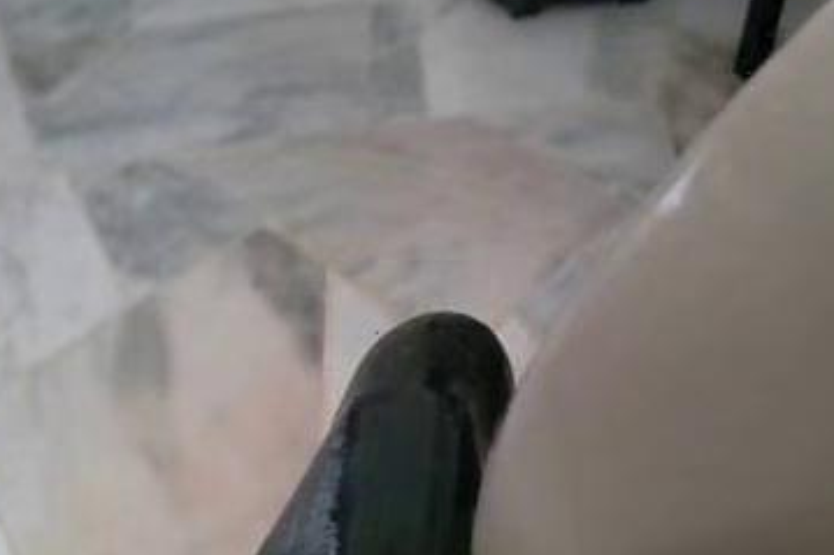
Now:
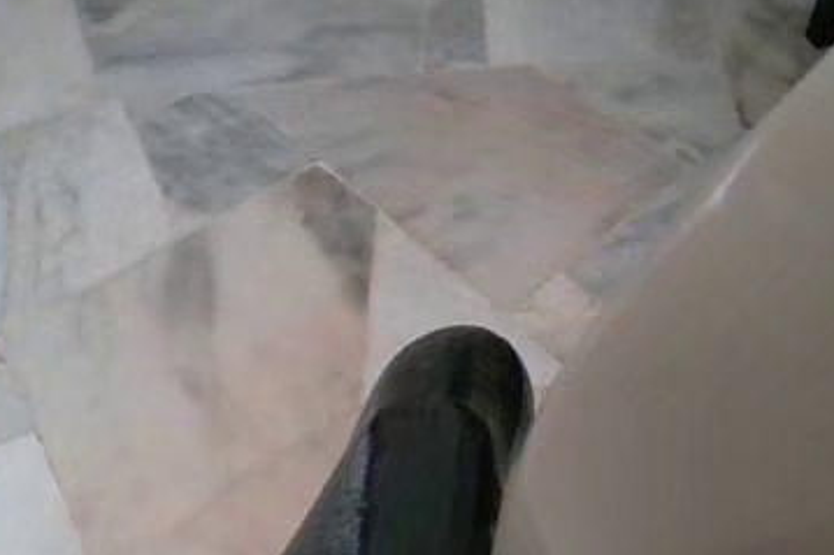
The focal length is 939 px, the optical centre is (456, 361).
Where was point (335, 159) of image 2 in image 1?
[282, 218]
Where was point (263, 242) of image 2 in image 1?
[214, 305]
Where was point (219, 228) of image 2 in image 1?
[170, 294]
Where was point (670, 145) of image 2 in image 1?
[610, 185]
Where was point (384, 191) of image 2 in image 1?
[332, 247]
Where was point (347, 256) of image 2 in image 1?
[299, 315]
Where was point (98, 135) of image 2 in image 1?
[43, 208]
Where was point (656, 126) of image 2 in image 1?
[595, 167]
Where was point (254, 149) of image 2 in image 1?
[200, 213]
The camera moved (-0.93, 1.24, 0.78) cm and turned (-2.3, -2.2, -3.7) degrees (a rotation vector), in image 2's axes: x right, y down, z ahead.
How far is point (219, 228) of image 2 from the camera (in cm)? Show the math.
In image 1: (170, 294)
Lens distortion: small
Corrected for the turn = (170, 294) rotated by (2.3, 2.2, 3.7) degrees = (214, 240)
Shift in y = 240 − 228 = 12 px
Pixels from centre = 240 − 361 = -121 px
Depth = (focal length × move down − pixels from centre × move ahead) ÷ shift = (939 × 1.24 − (-121) × 0.78) ÷ 12 = (1164.36 − (-94.38)) ÷ 12 = 1258.74 ÷ 12 = 104.9 cm
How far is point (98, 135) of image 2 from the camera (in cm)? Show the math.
In image 1: (43, 208)
Lens distortion: small
Corrected for the turn = (43, 208) rotated by (2.3, 2.2, 3.7) degrees = (94, 147)
Shift in y = 147 − 135 = 12 px
Pixels from centre = 147 − 361 = -214 px
Depth = (focal length × move down − pixels from centre × move ahead) ÷ shift = (939 × 1.24 − (-214) × 0.78) ÷ 12 = (1164.36 − (-166.92)) ÷ 12 = 1331.28 ÷ 12 = 110.9 cm
